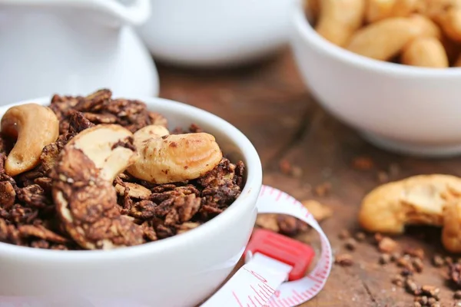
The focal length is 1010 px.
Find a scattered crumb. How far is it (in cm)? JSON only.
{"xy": [317, 209], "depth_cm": 28.1}
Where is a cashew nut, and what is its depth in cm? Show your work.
Location: (94, 187)
Endpoints: (93, 127), (96, 249)
Apparent size = sqrt((96 - 93)**2 + (249 - 127)**2) = 122 px
Physical size ~ 2.5 cm
Depth = focal length * physical size / apparent size = 1010 * 2.5 / 122 = 20.7 cm
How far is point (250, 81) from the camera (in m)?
0.36
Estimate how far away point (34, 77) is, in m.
0.28
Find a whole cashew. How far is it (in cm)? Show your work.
Location: (176, 157)
Endpoints: (127, 169), (220, 150)
Apparent size = sqrt((220 - 127)**2 + (169 - 150)**2) = 95 px
Physical size ~ 2.1 cm
Depth = focal length * physical size / apparent size = 1010 * 2.1 / 95 = 22.3 cm
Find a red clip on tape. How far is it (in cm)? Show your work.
Location: (282, 251)
Endpoints: (251, 236), (310, 265)
Apparent size = sqrt((310 - 251)**2 + (265 - 236)**2) = 66 px
Physical size ~ 1.7 cm
Depth = focal length * physical size / apparent size = 1010 * 1.7 / 66 = 26.0 cm
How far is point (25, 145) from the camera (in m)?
0.22
